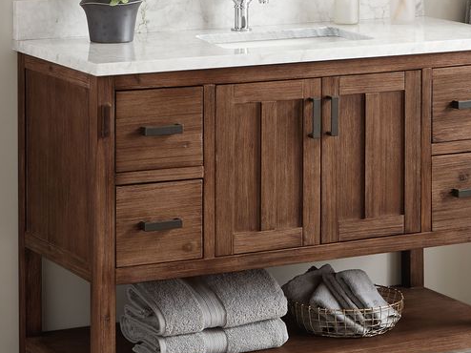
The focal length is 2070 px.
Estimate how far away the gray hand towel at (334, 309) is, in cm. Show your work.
Opposite edges: (315, 290), (363, 333)
Physical size ≈ 17.0 cm
Size in the image = √((363 − 315)² + (333 − 290)²) = 64 px
Depth = focal length × physical size ÷ size in the image = 2070 × 17.0 ÷ 64 = 549.8 cm
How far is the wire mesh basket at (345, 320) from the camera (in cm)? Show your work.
Opposite edges: (288, 318), (403, 297)
Physical size ≈ 30.9 cm
Size in the image = √((403 − 288)² + (318 − 297)²) = 117 px
Depth = focal length × physical size ÷ size in the image = 2070 × 30.9 ÷ 117 = 546.7 cm
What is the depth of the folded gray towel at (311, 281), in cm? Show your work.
Opposite edges: (287, 298), (333, 269)
Physical size ≈ 14.9 cm
Size in the image = √((333 − 287)² + (298 − 269)²) = 54 px
Depth = focal length × physical size ÷ size in the image = 2070 × 14.9 ÷ 54 = 571.2 cm
